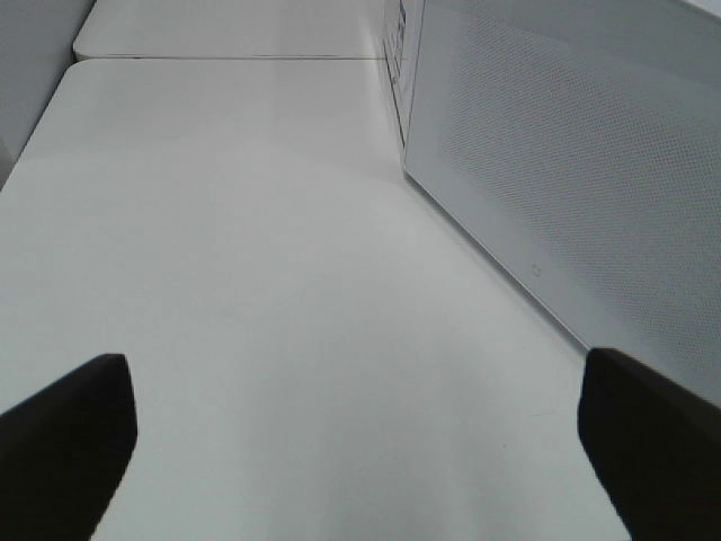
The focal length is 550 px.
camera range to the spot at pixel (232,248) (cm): 48.0
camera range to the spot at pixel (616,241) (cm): 34.3
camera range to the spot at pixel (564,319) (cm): 42.0
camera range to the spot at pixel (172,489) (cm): 34.8
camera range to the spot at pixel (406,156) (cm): 53.4
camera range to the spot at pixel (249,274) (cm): 46.1
